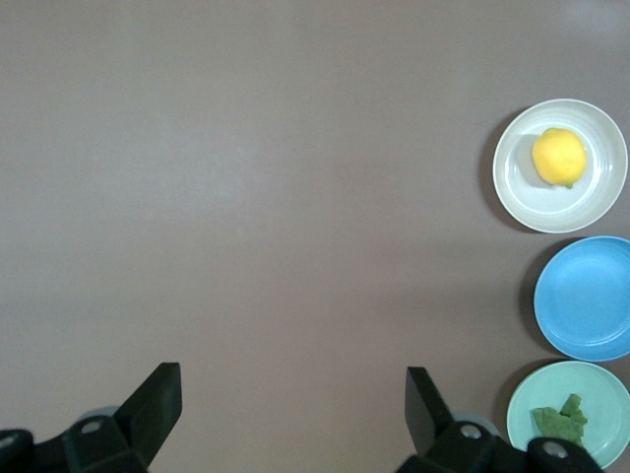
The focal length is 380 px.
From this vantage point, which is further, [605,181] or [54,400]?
[54,400]

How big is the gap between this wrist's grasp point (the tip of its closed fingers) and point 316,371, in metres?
0.495

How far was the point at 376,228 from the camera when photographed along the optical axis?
0.608 m

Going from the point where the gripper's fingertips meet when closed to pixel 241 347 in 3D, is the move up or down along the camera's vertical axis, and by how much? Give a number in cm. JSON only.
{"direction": "down", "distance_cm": 11.5}

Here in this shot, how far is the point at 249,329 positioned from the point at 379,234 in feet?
0.867

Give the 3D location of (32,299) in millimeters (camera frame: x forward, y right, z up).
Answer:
(636, -480, -98)

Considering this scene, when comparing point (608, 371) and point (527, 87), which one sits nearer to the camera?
point (527, 87)

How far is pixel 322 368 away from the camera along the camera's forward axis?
634mm

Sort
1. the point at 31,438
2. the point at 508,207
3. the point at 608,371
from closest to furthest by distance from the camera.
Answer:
the point at 31,438 → the point at 508,207 → the point at 608,371

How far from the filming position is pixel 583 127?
1.875ft

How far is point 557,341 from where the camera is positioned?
23.66 inches

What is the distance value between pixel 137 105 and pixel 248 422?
550 mm

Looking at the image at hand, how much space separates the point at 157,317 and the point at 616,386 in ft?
2.470

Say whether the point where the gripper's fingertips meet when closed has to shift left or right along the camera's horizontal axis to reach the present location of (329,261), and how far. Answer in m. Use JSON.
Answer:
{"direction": "right", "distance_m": 0.028}

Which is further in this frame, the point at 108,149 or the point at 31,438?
the point at 108,149

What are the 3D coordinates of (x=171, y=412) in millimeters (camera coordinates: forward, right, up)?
(142, -55, -64)

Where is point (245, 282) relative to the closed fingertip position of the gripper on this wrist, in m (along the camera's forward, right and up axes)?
(0.459, -0.108, -0.005)

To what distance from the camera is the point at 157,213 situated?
615 mm

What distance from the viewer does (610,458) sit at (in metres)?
0.613

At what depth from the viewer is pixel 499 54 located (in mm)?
576

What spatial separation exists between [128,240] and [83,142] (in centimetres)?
17.2

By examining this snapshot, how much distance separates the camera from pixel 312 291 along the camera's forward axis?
24.46 inches

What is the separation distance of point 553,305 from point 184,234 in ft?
1.976

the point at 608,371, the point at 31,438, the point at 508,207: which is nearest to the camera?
the point at 31,438

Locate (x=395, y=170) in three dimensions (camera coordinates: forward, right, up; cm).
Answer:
(59.8, 12.1, 10.9)

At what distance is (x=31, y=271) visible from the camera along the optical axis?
0.631m

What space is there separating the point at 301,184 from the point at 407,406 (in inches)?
19.08
